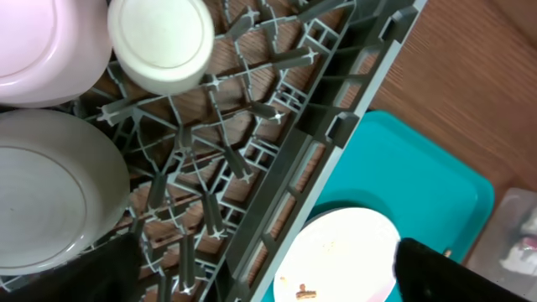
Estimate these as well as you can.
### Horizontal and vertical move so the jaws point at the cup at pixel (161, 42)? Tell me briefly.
Move the gripper 6.0 centimetres left and 6.0 centimetres up.

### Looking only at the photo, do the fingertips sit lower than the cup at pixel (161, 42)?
Yes.

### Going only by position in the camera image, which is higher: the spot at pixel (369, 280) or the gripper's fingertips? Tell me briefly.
In the camera image, the gripper's fingertips appear higher than the spot at pixel (369, 280).

